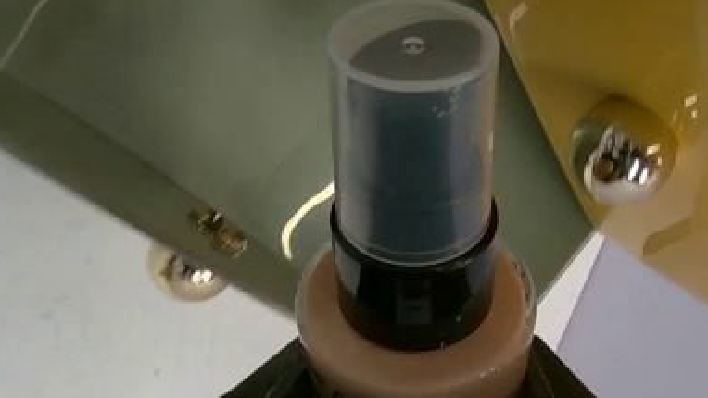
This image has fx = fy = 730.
Checking the bottle against the shiny metal knob at pixel (621, 147), the one with less depth is the bottle.
To grasp the shiny metal knob at pixel (621, 147), the gripper must open about 22 millimeters.
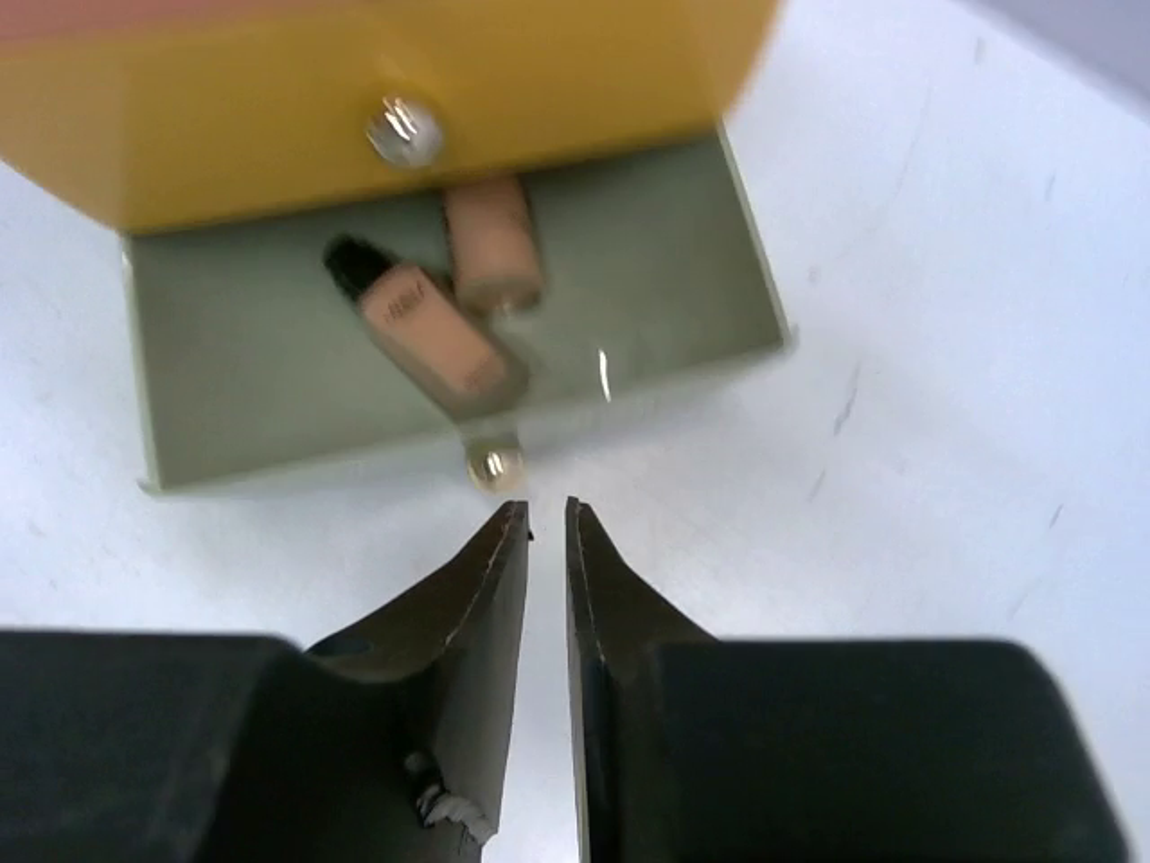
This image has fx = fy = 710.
Checking the shiny metal knob at pixel (405, 133) against the black cap, the one with less depth is the shiny metal knob.
